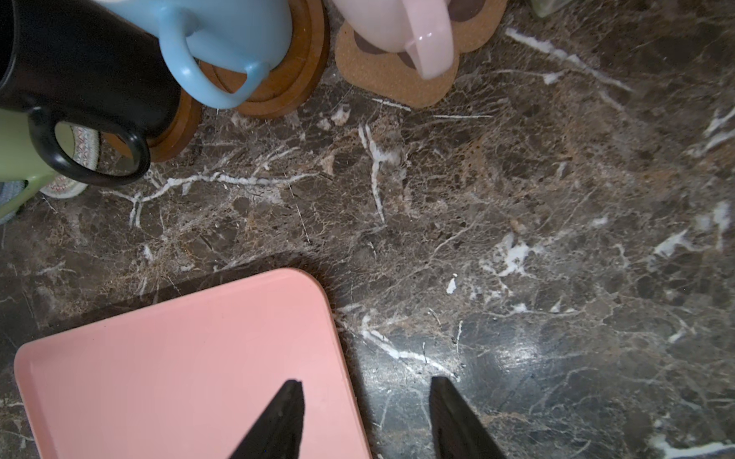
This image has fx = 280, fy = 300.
<question>Please tell me the depth of the surface at (567, 267) as seen from the camera.</question>
<answer>189 mm</answer>
<question>camera to the surface at (112, 113) distance pls</question>
<answer>203 mm</answer>
<question>Distance, the surface at (266, 348) to the surface at (332, 204)?</question>
<answer>132 mm</answer>
<question>What distance is the surface at (266, 348) from the camera at?</question>
<answer>244 mm</answer>
<question>Estimate the distance that separates the surface at (288, 15) and the surface at (112, 113).</question>
<answer>142 mm</answer>
<question>Camera-to-surface at (332, 204) range?</question>
<answer>224 mm</answer>
